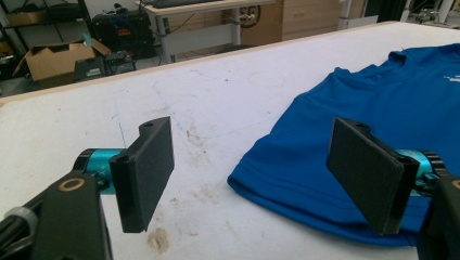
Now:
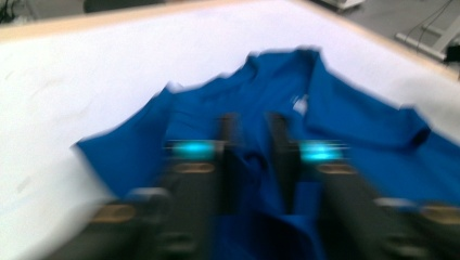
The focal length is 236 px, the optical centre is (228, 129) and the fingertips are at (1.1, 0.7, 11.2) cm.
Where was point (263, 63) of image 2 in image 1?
[408, 54]
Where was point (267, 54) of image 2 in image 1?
[410, 49]
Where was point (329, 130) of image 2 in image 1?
out of view
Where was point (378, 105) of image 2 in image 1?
out of view
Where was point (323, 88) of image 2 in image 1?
out of view
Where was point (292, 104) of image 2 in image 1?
[447, 78]
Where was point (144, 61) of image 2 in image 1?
[307, 61]
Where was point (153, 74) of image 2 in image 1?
[318, 67]
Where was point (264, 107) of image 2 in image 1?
[420, 81]
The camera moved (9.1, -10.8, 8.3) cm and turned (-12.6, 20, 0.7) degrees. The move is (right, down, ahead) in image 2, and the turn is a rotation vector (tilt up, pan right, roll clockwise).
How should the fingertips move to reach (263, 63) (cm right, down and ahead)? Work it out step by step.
Match in image 1: (408, 54)
Lens distortion: small
With the camera's turn undone = (408, 54) rotated by (12.6, -20, -0.7) degrees = (310, 9)
Parallax in y = 9 − 63 = -54 px
Pixels from centre = 9 − 129 = -120 px
Depth = (focal length × move down − pixels from centre × move ahead) ÷ parallax = (236 × (-10.8) − (-120) × 8.3) ÷ (-54) = (-2548.8 − (-996)) ÷ (-54) = -1552.8 ÷ (-54) = 28.8 cm
Right of the camera = (x − centre x) × depth ÷ focal length = (263 − 228) × 28.8 ÷ 236 = 4.3 cm
Down from the camera = (y − centre y) × depth ÷ focal length = (63 − 129) × 28.8 ÷ 236 = -8.1 cm
Offset = (right, down, depth) − fingertips = (4.3, -8.1, 28.8) − (1.1, 0.7, 11.2) = (3.2, -8.8, 17.6) cm
Between the fingers? no
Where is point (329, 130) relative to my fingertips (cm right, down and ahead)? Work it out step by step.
Match in image 1: out of view, so can't triangulate
Estimated depth ≈ 23.2 cm
Right of the camera = (x − centre x) × depth ÷ focal length = (329 − 228) × 23.2 ÷ 236 = 9.9 cm
Down from the camera = (y − centre y) × depth ÷ focal length = (130 − 129) × 23.2 ÷ 236 = 0.1 cm
Offset = (right, down, depth) − fingertips = (9.9, 0.1, 23.2) − (1.1, 0.7, 11.2) = (8.8, -0.6, 12.0) cm
Between the fingers? no
